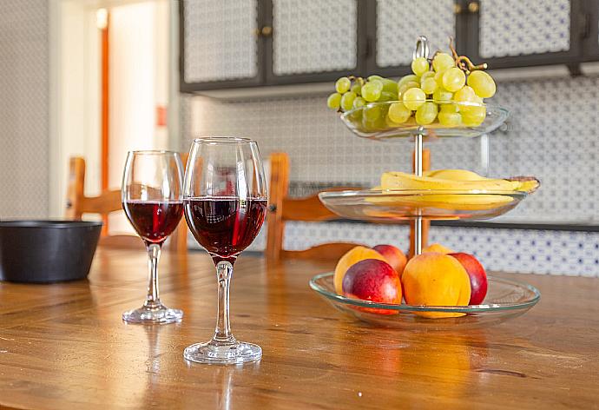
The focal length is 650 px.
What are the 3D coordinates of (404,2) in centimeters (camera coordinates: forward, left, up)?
(281, -46, 88)

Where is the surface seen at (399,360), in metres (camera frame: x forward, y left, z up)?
(0.58, -0.09, -0.14)

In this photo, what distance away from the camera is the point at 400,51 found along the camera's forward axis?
9.16 ft

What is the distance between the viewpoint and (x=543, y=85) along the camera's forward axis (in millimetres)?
2830

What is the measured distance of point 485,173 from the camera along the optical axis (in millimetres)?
2924

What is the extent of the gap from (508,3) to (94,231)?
2.09m

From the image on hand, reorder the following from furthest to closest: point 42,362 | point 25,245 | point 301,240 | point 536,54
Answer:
point 301,240 > point 536,54 > point 25,245 > point 42,362

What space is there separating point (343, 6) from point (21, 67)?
237 cm

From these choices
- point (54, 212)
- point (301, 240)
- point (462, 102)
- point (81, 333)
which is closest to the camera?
point (81, 333)

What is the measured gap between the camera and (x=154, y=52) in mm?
4977

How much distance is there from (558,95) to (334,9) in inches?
41.6

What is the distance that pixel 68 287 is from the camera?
1030 millimetres

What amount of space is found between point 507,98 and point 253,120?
1322mm

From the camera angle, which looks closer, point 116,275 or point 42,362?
point 42,362

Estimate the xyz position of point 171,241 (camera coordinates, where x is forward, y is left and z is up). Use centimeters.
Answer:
(174, 34, -10)

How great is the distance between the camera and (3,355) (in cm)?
60

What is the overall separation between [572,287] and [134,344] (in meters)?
0.74

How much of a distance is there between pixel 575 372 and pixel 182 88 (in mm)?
2963

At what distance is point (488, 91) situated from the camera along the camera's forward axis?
0.89 metres

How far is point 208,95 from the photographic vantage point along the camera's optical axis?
3.39 m

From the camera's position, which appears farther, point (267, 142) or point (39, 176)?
point (39, 176)

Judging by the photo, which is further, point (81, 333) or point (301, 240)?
point (301, 240)

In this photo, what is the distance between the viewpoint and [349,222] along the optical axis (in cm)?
302
